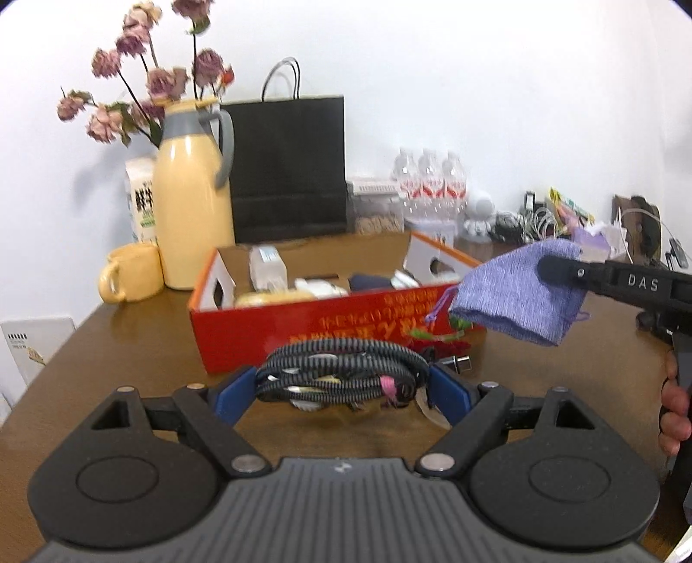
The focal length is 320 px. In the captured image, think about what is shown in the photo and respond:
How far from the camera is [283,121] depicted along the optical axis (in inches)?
22.21

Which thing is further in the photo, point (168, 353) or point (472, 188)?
point (472, 188)

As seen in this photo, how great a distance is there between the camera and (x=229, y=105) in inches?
21.13

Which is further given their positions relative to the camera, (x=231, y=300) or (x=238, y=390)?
(x=231, y=300)

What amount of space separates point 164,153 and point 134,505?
1.722 feet

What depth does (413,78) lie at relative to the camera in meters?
0.658

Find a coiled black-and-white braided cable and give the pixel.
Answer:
[342, 375]

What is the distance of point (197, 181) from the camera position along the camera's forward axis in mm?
444

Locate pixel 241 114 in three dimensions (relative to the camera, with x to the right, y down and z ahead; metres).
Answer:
(-0.203, -0.345, 0.546)

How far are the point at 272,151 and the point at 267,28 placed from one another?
33.9cm

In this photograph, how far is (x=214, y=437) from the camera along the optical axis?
6.8cm

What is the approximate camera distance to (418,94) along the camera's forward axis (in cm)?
67.6

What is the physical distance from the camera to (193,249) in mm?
473

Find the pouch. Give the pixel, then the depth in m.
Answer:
[519,295], 0.211 m

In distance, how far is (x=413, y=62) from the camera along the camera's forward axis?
2.105 ft

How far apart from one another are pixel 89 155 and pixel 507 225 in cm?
110.4

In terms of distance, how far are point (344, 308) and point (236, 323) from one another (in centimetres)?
9.9

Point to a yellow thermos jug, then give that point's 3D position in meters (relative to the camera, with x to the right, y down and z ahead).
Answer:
(193, 208), at (-0.235, -0.126, 0.454)

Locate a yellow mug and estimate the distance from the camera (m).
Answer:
[130, 271], 0.437 m

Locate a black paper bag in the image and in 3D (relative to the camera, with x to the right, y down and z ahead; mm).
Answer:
[288,169], at (-110, -235, 599)

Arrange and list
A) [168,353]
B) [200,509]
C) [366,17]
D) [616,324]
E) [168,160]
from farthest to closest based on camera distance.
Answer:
1. [366,17]
2. [168,160]
3. [616,324]
4. [168,353]
5. [200,509]

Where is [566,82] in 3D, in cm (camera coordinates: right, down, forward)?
(72.8, -67.6, 70.1)

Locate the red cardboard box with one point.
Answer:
[303,334]
